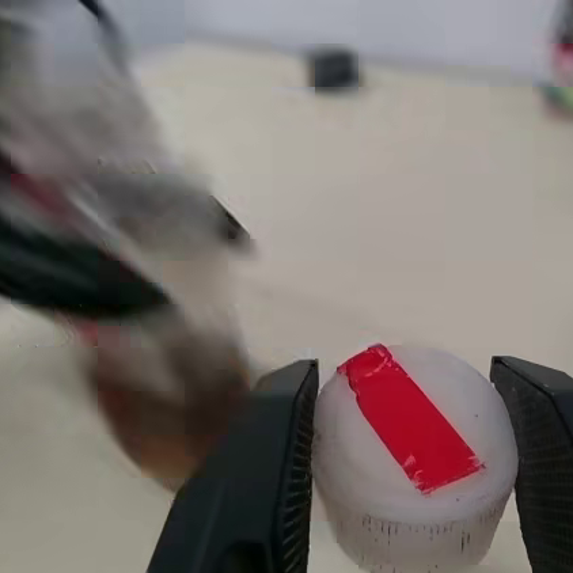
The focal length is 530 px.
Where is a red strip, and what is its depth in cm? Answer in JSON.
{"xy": [414, 462], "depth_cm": 7.7}
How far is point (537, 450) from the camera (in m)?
0.078
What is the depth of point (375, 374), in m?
0.086
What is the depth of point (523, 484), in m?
0.085
